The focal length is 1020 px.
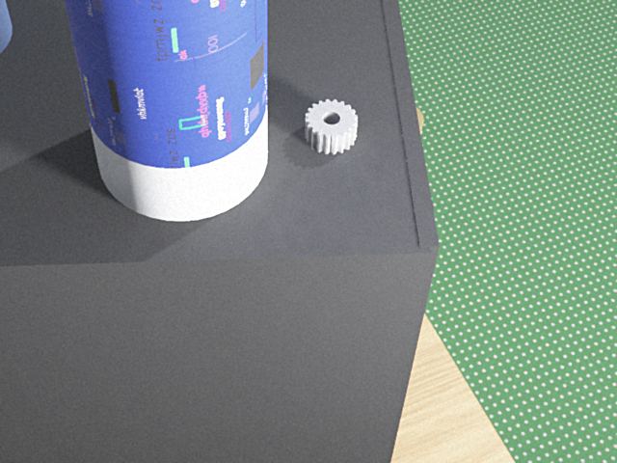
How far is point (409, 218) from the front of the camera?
51.6 cm

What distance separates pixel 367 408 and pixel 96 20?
1.041 feet

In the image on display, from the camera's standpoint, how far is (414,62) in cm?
260.9

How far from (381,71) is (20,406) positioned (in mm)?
288

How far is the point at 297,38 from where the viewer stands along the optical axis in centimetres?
59.3

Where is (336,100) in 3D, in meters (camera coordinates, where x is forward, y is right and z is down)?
(0.545, 0.015, -0.070)

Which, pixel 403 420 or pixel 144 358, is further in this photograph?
pixel 403 420

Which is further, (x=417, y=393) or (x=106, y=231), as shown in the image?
(x=417, y=393)

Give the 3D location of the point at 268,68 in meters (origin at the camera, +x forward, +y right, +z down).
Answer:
(0.577, -0.023, -0.092)

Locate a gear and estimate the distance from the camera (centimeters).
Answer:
[331,126], 53.4 centimeters

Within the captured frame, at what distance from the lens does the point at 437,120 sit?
2.49 meters

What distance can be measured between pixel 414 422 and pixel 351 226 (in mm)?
513

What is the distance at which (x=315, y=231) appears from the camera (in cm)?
50.9

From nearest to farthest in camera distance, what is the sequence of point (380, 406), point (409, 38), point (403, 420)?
point (380, 406) → point (403, 420) → point (409, 38)

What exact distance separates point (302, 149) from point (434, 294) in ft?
5.50

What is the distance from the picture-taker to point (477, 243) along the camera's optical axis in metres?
2.27

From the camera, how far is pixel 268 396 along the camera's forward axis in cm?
61.4

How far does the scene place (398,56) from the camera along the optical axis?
58.5cm
